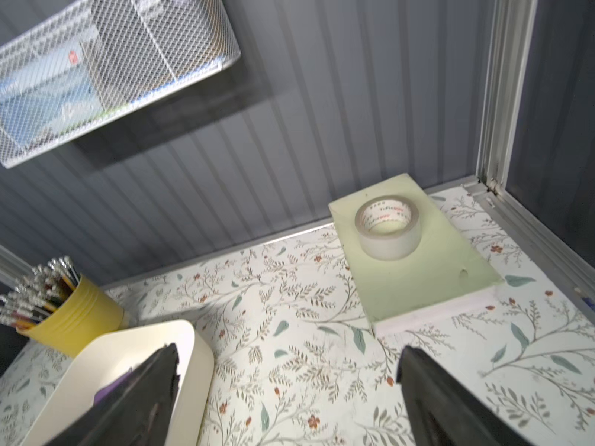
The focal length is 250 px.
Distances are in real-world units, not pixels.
Can you measure pixel (535, 300) to pixel (578, 355)? Answer: about 6.4 centimeters
What's the camera's distance to pixel (535, 300)? Answer: about 33.0 centimeters
From the camera, how far is pixel (578, 355)? Answer: about 28.1 centimeters
I need to know which of pixel (308, 126) and pixel (269, 353) is farther from the camera. Answer: pixel (308, 126)
How far off is pixel (505, 80) from whoever took this picture? Answer: about 41.5 centimeters
What's the camera's distance to pixel (331, 102)? Answer: about 45.6 centimeters
